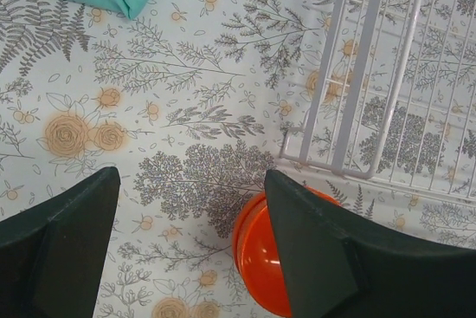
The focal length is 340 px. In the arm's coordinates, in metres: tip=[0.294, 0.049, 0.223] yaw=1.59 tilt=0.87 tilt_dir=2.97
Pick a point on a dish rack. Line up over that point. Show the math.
Dish rack: at (395, 19)
Spot straight below the gripper: (150, 147)
Offset right in the image ≈ 0.285 m
Offset up in the image ≈ 0.149 m
Image right, in the arm's axes = (cos(yaw), sin(yaw)) = (cos(1.59), sin(1.59)) = (-0.019, 1.000)
Image up, in the arm's axes = (-sin(yaw), cos(yaw)) = (-1.000, -0.019)
Move = offset right * image right + offset up * image up = 0.285 * (-0.019, 1.000) + 0.149 * (-1.000, -0.019) = (-0.154, 0.282) m
New position = tip + move = (0.294, 0.049) + (-0.154, 0.282) = (0.140, 0.331) m
Distance to move = sqrt((-0.154)^2 + 0.282^2) = 0.321 m
Already lined up (within 0.02 m)? 0.321 >= 0.02, so no
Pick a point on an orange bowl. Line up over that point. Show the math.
Orange bowl: at (254, 243)
Spot straight below the gripper: (150, 147)
Offset right in the image ≈ 0.095 m
Offset up in the image ≈ -0.090 m
Image right, in the arm's axes = (cos(yaw), sin(yaw)) = (cos(1.59), sin(1.59)) = (-0.019, 1.000)
Image up, in the arm's axes = (-sin(yaw), cos(yaw)) = (-1.000, -0.019)
Move = offset right * image right + offset up * image up = 0.095 * (-0.019, 1.000) + (-0.090) * (-1.000, -0.019) = (0.088, 0.097) m
New position = tip + move = (0.294, 0.049) + (0.088, 0.097) = (0.382, 0.146) m
Distance to move = sqrt(0.088^2 + 0.097^2) = 0.131 m
Already lined up (within 0.02 m)? 0.131 >= 0.02, so no
